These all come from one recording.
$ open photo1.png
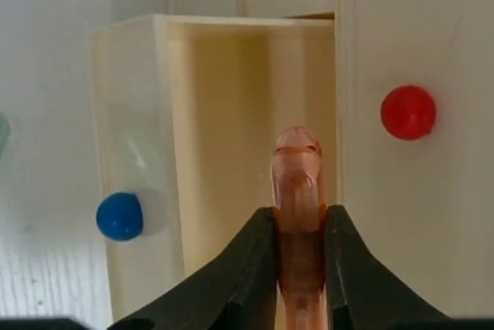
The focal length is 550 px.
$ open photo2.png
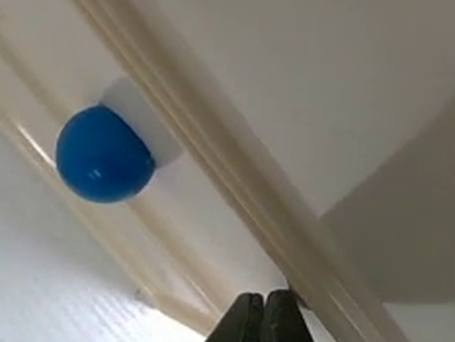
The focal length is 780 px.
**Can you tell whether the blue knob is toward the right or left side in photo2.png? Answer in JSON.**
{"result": "left"}

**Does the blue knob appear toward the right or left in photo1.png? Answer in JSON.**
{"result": "left"}

